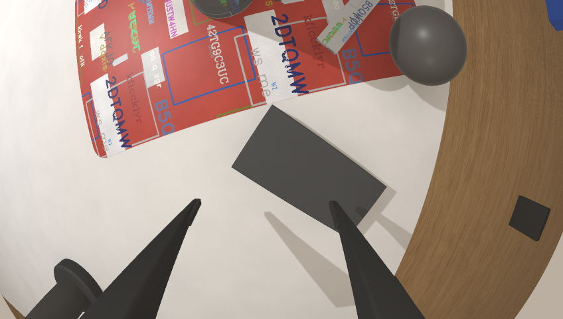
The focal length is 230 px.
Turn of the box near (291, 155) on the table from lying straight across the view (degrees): 34
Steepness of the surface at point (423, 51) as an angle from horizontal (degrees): 50
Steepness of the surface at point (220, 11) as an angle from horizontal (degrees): 90
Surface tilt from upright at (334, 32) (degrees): 90
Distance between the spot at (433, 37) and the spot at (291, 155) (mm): 126
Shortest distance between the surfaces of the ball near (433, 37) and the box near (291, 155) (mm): 77
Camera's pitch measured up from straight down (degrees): 12
